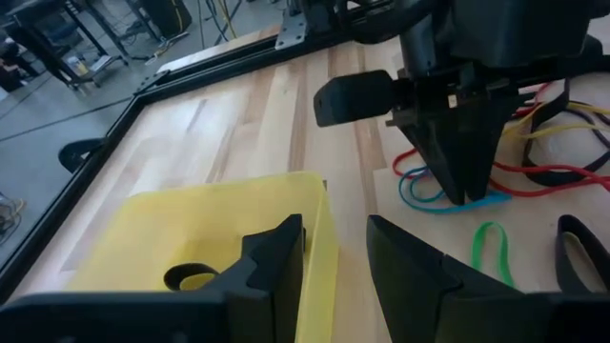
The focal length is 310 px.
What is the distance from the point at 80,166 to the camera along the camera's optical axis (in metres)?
0.45

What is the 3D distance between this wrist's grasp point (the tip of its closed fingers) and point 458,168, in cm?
14.0

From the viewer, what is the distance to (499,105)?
0.19 m

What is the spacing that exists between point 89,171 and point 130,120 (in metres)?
0.13

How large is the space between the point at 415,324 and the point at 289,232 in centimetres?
4.0

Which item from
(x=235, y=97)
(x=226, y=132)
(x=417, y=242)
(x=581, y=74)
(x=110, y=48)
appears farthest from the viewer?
(x=110, y=48)

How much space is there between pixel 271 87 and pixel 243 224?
256mm

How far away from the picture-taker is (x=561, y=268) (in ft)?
0.57

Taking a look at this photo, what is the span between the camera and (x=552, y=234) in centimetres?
19.4

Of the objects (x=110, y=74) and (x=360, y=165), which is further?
(x=110, y=74)

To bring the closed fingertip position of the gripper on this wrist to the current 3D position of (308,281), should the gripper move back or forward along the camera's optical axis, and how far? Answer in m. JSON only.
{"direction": "forward", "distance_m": 0.046}

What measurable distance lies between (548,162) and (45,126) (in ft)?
13.94

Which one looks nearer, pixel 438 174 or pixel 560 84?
pixel 438 174

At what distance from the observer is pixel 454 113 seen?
7.70 inches

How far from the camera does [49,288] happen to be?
1.056 ft

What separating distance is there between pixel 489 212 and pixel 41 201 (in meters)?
2.88

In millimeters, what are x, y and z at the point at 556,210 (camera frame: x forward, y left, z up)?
(204, -166, -24)

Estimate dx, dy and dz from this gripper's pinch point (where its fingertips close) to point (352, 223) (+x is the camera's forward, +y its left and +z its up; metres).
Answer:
(0.141, -0.026, -0.021)

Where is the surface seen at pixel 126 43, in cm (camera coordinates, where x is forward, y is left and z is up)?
(397.6, 236.0, 170.3)

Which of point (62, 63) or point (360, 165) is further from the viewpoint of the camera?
point (62, 63)

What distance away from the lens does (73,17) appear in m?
3.42

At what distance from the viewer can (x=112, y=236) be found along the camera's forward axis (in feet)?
0.81

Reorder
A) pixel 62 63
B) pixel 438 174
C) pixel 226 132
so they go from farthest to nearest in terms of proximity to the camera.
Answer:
pixel 62 63, pixel 226 132, pixel 438 174

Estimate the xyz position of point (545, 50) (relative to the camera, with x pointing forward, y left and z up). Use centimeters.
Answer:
(13.3, -10.4, 5.4)

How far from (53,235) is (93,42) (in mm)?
4437

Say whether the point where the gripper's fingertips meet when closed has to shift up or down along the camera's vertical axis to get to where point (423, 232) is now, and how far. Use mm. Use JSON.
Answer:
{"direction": "down", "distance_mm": 24}

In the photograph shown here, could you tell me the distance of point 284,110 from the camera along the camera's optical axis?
0.40m
